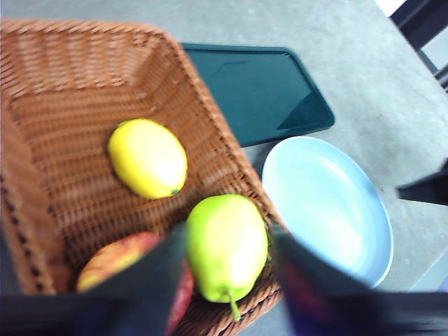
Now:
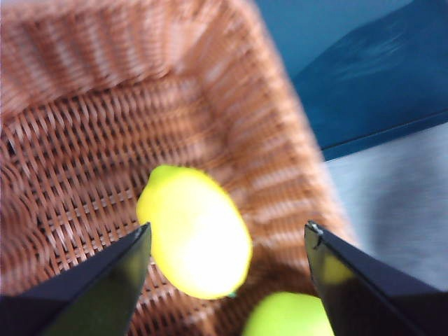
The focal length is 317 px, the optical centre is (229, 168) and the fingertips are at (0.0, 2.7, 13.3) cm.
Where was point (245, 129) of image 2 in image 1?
[179, 112]
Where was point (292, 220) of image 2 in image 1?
[215, 161]
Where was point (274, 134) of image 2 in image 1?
[198, 108]
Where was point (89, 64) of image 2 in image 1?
[70, 67]
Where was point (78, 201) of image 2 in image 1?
[63, 151]
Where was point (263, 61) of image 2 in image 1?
[187, 67]
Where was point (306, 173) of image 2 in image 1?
[220, 126]
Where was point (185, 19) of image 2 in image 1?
[137, 45]
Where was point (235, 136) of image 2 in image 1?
[173, 118]
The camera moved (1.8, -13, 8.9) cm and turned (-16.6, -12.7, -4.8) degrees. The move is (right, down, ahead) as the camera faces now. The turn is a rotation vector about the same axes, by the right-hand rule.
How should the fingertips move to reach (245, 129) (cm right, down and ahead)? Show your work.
Match in image 1: (179, 112)
Lens distortion: small
Corrected for the turn = (179, 112) rotated by (16.6, 12.7, 4.8) degrees = (258, 8)
Disparity in y = 8 - 129 = -121 px
Pixels from centre = 8 - 168 = -160 px
Depth = (focal length · move down - pixels from centre · move ahead) / disparity = (317 · (-13) - (-160) · 8.9) / (-121) = (-4121 - (-1424)) / (-121) = -2697 / (-121) = 22.3 cm
Right of the camera = (x - centre x) · depth / focal length = (245 - 229) · 22.3 / 317 = 1.1 cm
Down from the camera = (y - centre y) · depth / focal length = (129 - 168) · 22.3 / 317 = -2.7 cm
From the fingertips = (right, down, depth) - fingertips = (1.1, -2.7, 22.3) - (0.0, 2.7, 13.3) = (1.1, -5.4, 9.0) cm
If I closed now, would that point be between the fingertips? no
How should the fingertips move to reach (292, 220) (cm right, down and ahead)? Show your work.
Match in image 1: (215, 161)
Lens distortion: small
Corrected for the turn = (215, 161) rotated by (16.6, 12.7, 4.8) degrees = (292, 67)
Disparity in y = 67 - 220 = -153 px
Pixels from centre = 67 - 168 = -101 px
Depth = (focal length · move down - pixels from centre · move ahead) / disparity = (317 · (-13) - (-101) · 8.9) / (-153) = (-4121 - (-898.9)) / (-153) = -3222.1 / (-153) = 21.1 cm
Right of the camera = (x - centre x) · depth / focal length = (292 - 229) · 21.1 / 317 = 4.2 cm
Down from the camera = (y - centre y) · depth / focal length = (220 - 168) · 21.1 / 317 = 3.5 cm
From the fingertips = (right, down, depth) - fingertips = (4.2, 3.5, 21.1) - (0.0, 2.7, 13.3) = (4.2, 0.8, 7.8) cm
If I closed now, would that point be between the fingertips? no
